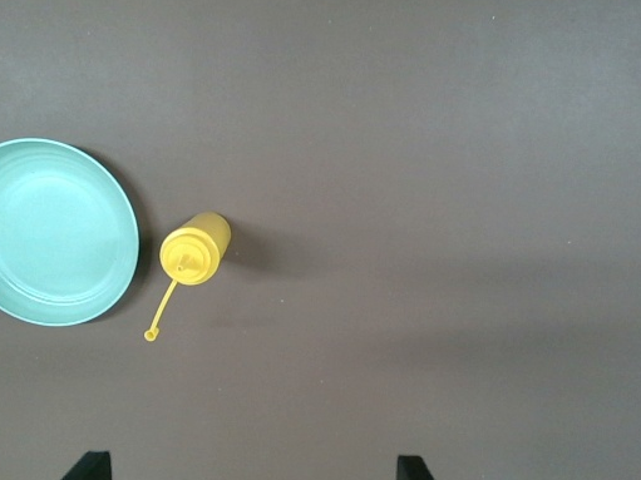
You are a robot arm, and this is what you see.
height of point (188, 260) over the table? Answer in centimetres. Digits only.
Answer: 15.2
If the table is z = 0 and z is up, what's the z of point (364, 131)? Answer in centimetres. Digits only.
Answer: 0.0
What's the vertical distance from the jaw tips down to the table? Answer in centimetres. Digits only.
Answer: 38.2
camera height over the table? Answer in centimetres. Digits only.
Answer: 52.3
